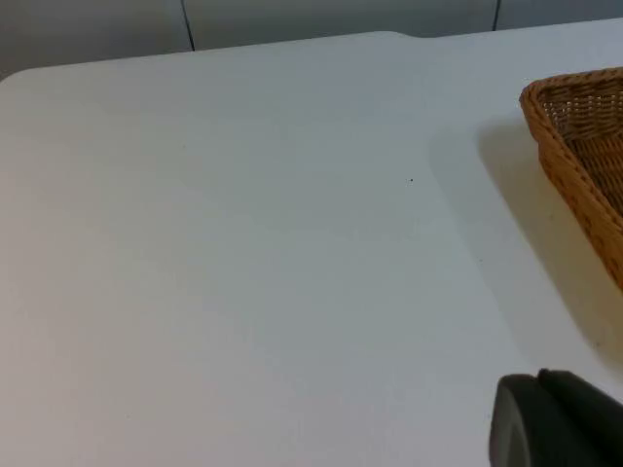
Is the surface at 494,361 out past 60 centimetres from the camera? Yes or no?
no

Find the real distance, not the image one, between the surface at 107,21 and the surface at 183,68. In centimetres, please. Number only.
12.4

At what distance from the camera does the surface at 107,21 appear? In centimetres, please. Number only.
76.8

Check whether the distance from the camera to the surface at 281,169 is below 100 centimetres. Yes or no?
yes

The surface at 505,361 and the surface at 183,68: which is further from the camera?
surface at 183,68

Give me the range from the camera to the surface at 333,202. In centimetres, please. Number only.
56.2

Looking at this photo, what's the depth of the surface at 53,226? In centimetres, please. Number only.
56.3

